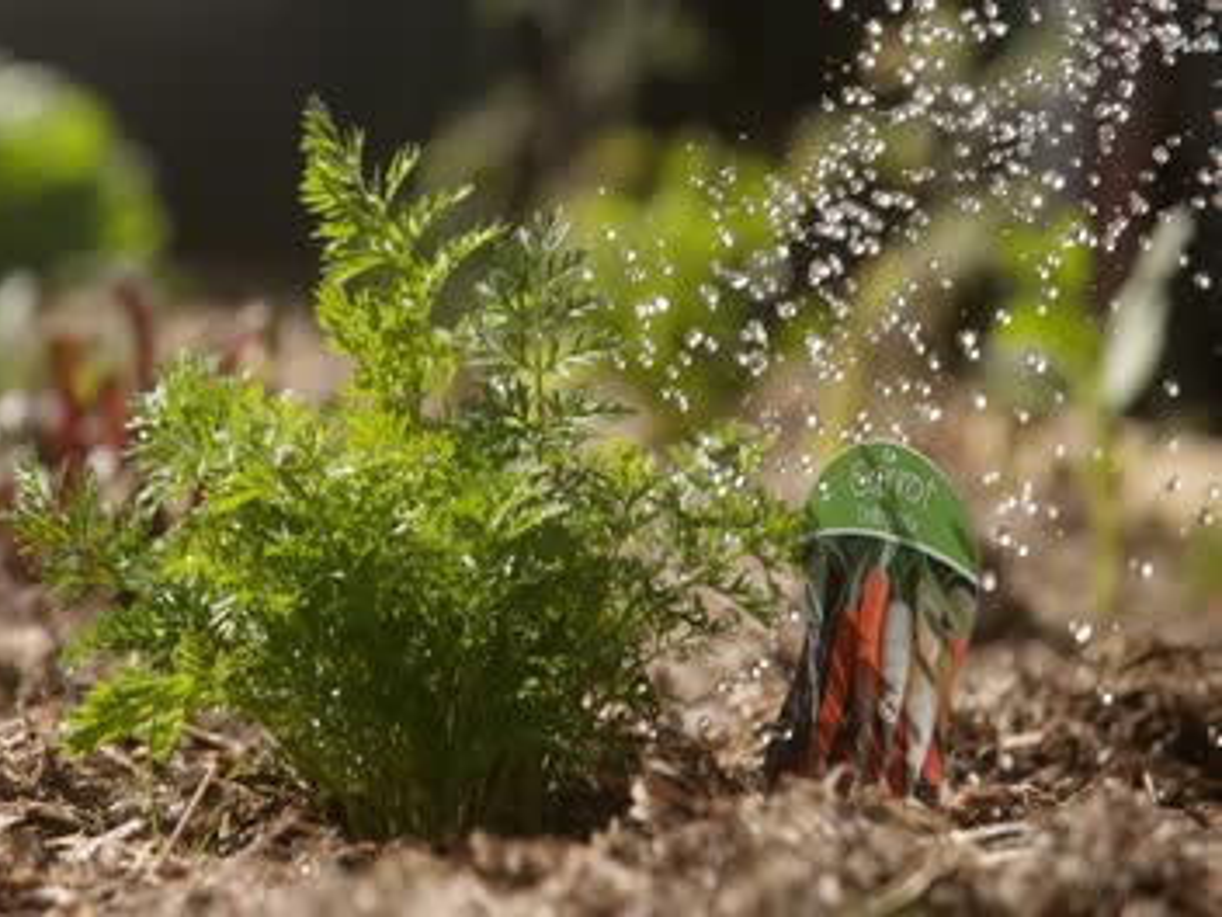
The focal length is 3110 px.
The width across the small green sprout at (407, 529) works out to 24.0 centimetres.
